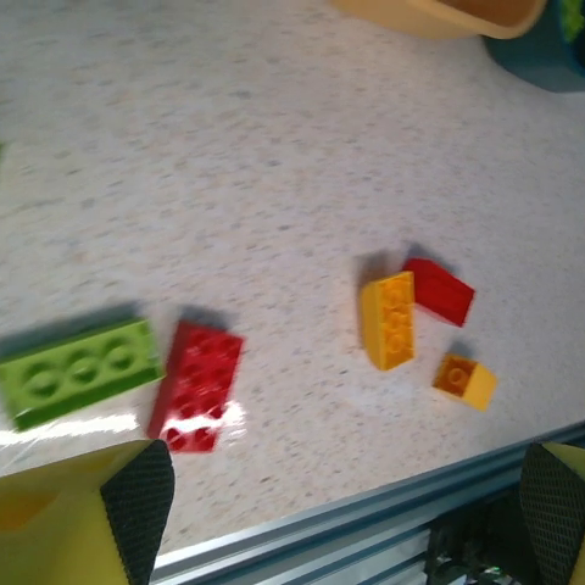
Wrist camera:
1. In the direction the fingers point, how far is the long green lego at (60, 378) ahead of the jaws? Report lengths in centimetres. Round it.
9 cm more.
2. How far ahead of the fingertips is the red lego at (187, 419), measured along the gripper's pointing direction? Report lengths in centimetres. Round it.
I'd say 11 cm.
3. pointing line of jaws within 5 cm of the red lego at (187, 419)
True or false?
False
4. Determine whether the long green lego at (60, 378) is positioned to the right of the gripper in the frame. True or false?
False
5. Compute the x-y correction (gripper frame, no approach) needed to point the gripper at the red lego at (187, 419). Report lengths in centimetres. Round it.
Shift 8 cm left and 9 cm down.
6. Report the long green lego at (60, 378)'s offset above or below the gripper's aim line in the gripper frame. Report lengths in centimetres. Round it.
Go 5 cm down.
